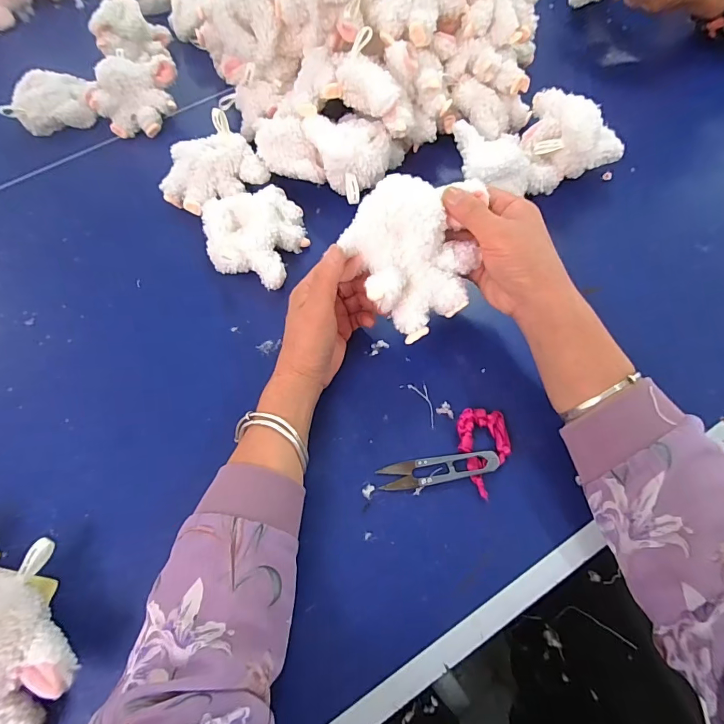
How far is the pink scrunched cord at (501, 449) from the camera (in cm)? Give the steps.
Opposite edges: (476, 408), (486, 500)
True span ≈ 8.1 cm
Apparent span = √((486 - 476)² + (500 - 408)²) = 93 px
Focal length ≈ 410 px
Distance from the camera = focal length · true span / apparent span = 410 · 8.1 / 93 = 35.7 cm
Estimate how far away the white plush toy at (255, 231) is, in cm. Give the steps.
Opposite edges: (205, 240), (309, 240)
True span ≈ 11.9 cm
Apparent span = 309 - 205 = 104 px
Distance from the camera = focal length · true span / apparent span = 410 · 11.9 / 104 = 46.9 cm
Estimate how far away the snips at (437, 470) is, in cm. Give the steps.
Opposite edges: (379, 487), (499, 466)
True span ≈ 10.6 cm
Apparent span = √((499 - 379)² + (487 - 466)²) = 122 px
Distance from the camera = focal length · true span / apparent span = 410 · 10.6 / 122 = 35.6 cm
